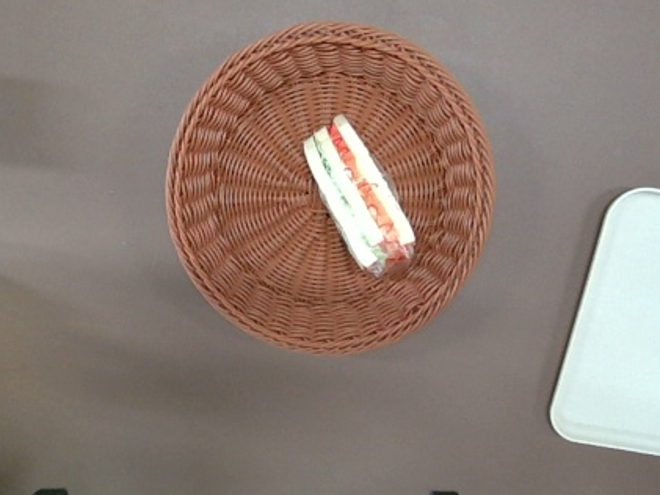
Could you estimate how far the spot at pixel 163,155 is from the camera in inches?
23.8 inches
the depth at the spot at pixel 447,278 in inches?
22.3 inches
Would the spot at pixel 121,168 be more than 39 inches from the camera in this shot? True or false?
false
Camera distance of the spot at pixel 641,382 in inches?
24.8 inches
